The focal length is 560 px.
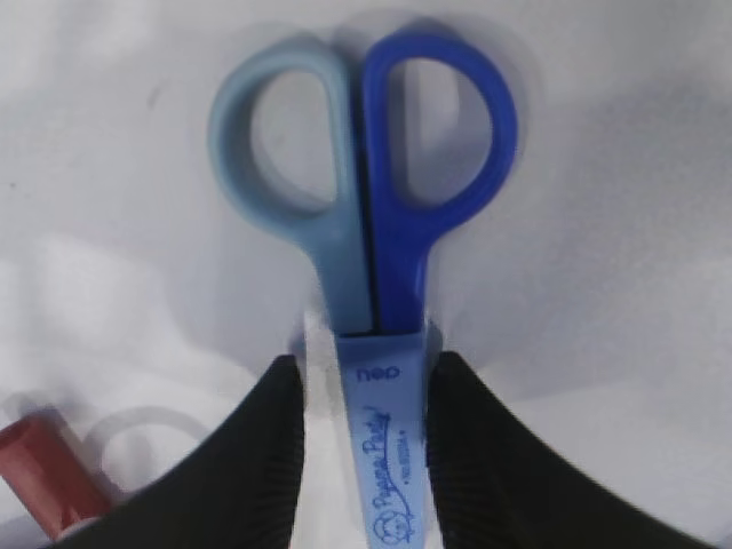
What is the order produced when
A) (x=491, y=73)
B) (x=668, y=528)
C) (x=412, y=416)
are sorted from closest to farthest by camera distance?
(x=668, y=528)
(x=491, y=73)
(x=412, y=416)

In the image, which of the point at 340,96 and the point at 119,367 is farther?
the point at 119,367

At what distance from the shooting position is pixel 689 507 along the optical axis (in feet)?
0.455

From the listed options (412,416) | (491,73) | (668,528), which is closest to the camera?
(668,528)

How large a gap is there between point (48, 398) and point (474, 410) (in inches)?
3.72

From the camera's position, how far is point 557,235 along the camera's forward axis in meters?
0.108

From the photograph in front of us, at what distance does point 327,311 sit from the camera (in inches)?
4.34

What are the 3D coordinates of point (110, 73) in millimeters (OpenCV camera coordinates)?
(-44, -30, 96)

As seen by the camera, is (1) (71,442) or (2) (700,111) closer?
(2) (700,111)

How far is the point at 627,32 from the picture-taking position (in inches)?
3.65

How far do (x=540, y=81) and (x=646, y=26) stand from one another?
18 mm

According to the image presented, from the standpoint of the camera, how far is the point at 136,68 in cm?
9.5

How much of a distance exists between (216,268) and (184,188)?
1.7 centimetres

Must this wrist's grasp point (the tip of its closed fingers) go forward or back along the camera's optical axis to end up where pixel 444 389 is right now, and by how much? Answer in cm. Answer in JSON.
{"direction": "back", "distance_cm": 2.1}

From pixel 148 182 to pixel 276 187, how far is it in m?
0.024

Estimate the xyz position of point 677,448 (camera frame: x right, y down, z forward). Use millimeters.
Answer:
(71, 45, 131)

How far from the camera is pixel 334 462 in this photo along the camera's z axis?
0.437 feet

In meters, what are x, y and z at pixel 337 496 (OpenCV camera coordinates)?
(-0.007, 0.060, 0.138)

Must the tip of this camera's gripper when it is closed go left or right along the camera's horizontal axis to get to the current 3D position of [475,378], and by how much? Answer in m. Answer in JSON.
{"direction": "right", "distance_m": 0.021}

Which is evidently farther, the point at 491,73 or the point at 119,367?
the point at 119,367

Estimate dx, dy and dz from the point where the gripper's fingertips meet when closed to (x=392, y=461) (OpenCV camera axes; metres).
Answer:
(0.007, 0.020, 0.003)

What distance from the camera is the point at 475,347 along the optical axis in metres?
0.119

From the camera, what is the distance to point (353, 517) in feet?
0.462

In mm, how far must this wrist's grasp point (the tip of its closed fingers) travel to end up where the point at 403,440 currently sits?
17

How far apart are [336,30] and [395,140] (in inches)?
0.81

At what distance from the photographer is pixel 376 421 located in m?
0.119
